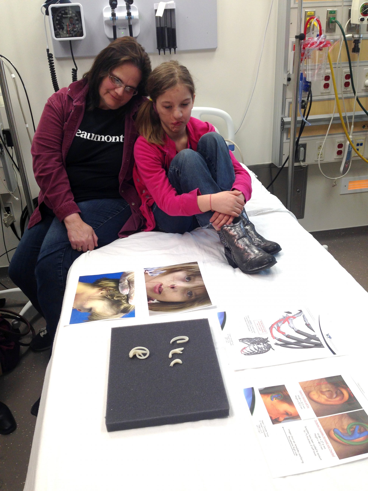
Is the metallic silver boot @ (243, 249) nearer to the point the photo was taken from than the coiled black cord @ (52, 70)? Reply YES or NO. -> YES.
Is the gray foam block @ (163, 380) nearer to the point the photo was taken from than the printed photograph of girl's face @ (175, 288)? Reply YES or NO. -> YES.
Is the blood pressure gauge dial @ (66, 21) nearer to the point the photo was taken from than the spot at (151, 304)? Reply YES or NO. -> NO.
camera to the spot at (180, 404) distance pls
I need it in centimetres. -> Looking through the camera, the spot at (180, 404) is about 139.9 centimetres away.
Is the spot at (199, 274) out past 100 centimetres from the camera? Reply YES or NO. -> YES.
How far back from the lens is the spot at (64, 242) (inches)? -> Along the camera's viewing axis, the spot at (64, 242) is 83.0 inches out.
